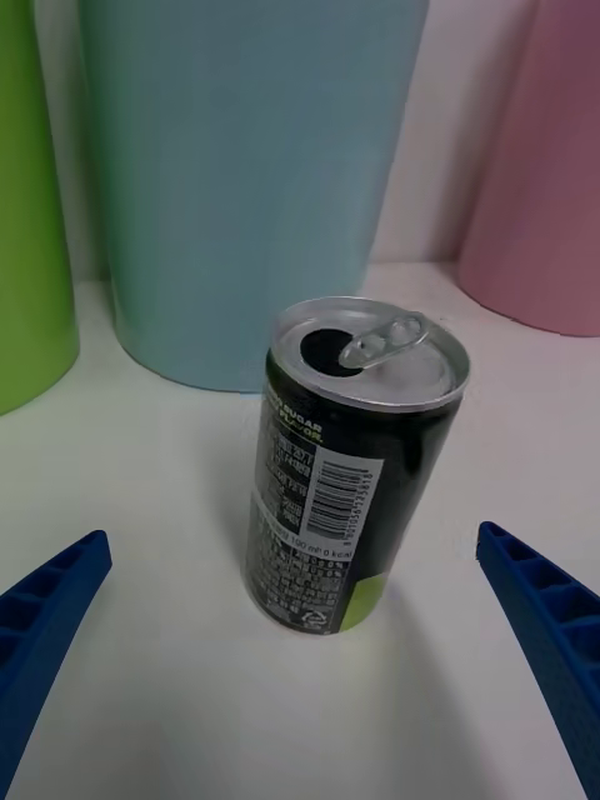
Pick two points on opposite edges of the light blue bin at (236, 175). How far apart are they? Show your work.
Real size ≈ 14.0 cm
Edges: (101, 197), (383, 197)
Apparent size = 383 − 101 = 282 px
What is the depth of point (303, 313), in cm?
14.0
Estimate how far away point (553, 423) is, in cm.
28.6
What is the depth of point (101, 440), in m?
0.232
